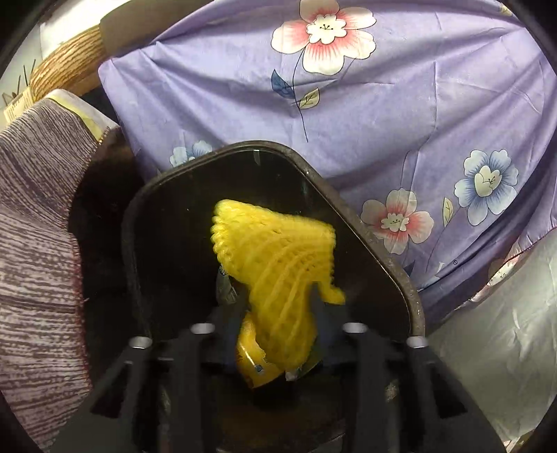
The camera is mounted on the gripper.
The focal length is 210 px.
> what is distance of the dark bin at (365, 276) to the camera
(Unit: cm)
about 18.7 centimetres
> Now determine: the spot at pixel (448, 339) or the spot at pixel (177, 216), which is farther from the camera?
the spot at pixel (448, 339)
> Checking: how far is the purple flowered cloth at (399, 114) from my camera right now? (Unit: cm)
about 24.5 centimetres
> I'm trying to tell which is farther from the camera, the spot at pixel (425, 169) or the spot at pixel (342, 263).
the spot at pixel (425, 169)
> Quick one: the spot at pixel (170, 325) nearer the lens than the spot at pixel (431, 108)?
yes
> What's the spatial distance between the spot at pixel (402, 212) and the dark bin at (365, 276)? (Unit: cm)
about 25.9 centimetres
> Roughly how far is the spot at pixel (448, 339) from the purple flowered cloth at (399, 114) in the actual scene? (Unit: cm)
about 46.7 centimetres
